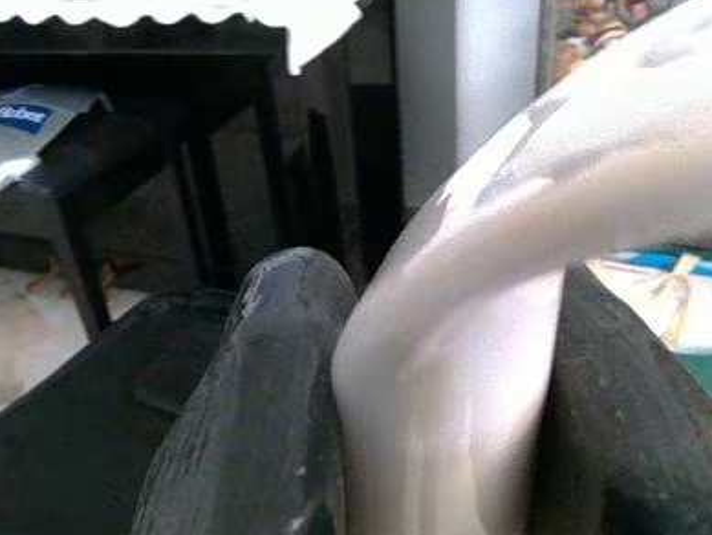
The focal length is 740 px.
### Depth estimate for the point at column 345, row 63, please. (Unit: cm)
86.6 cm

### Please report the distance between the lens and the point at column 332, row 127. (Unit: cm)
88.6 cm

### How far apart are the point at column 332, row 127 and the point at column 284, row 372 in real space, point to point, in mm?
837 mm

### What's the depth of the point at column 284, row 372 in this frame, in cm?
6.8 cm

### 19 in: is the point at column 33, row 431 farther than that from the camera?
yes

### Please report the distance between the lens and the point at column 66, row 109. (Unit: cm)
100.6 cm

